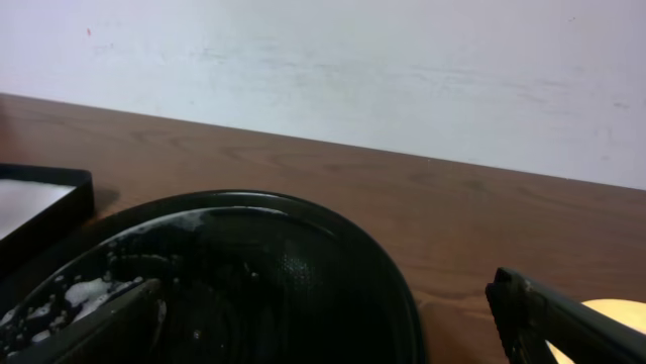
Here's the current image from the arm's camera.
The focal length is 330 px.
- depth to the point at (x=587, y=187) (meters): 0.52
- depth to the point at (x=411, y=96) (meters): 0.55
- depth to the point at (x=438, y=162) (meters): 0.58
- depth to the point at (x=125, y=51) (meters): 0.66
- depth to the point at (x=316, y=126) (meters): 0.63
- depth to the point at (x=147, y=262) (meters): 0.33
